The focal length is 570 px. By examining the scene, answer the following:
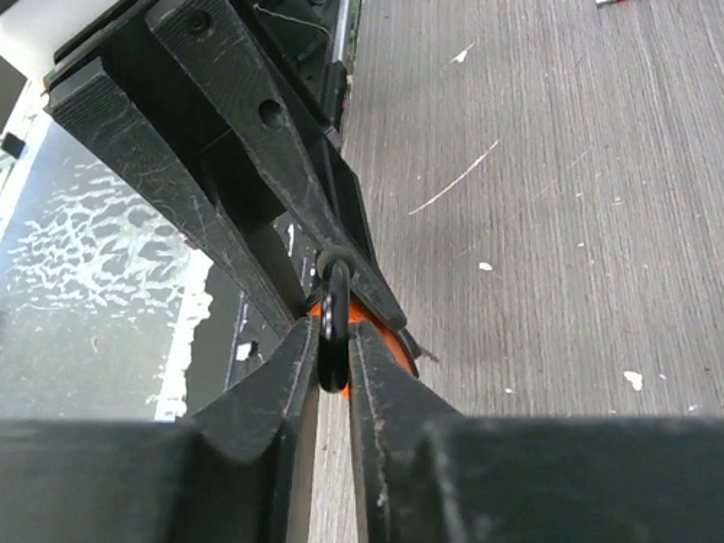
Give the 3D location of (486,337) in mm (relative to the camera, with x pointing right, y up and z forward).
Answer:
(72, -38, 334)

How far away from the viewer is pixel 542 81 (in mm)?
398

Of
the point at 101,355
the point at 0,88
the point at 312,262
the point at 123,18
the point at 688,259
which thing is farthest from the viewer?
the point at 0,88

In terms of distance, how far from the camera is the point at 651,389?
0.929 ft

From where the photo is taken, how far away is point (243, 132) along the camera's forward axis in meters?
0.17

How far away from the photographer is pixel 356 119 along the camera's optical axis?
471 mm

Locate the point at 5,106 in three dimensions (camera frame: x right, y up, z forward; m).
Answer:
(-0.569, 0.264, 0.874)

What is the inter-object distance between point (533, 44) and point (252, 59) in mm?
315

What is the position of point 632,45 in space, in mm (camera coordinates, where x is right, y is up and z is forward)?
(179, 150, 376)

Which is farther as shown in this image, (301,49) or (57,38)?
(301,49)

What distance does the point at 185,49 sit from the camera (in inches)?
6.34

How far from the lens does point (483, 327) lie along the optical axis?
0.34 meters

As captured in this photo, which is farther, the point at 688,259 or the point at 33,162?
the point at 33,162

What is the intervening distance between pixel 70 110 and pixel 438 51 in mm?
359

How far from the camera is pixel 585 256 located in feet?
1.08

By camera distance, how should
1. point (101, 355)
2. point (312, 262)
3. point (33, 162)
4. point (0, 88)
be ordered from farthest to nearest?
point (0, 88) → point (33, 162) → point (101, 355) → point (312, 262)

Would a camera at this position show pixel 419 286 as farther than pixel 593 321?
Yes

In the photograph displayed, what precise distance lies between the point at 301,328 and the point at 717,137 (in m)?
0.30

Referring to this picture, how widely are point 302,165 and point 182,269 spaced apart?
337 millimetres

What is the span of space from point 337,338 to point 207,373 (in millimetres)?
320

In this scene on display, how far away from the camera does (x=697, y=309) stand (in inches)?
11.38

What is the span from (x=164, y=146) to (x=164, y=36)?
3.2 cm

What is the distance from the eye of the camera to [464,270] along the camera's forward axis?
1.181 ft
